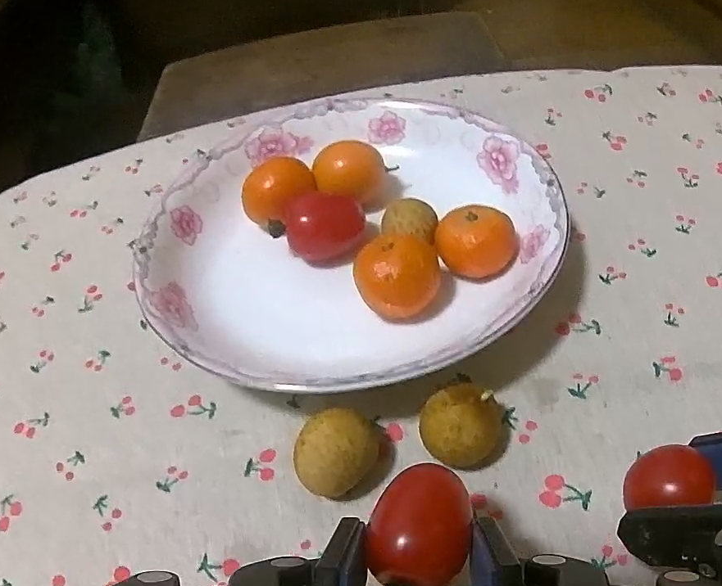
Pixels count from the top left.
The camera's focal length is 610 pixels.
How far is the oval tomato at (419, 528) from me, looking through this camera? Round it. I'd say 0.14 m.
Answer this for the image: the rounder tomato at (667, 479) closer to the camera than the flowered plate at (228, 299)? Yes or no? Yes.
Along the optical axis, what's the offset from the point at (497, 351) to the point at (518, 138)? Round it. By about 0.04 m.
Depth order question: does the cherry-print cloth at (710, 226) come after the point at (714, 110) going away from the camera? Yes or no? No.
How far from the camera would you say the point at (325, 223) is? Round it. It's 0.26 m away.
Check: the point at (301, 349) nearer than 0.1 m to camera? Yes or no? No.
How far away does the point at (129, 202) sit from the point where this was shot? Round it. Approximately 0.35 m.
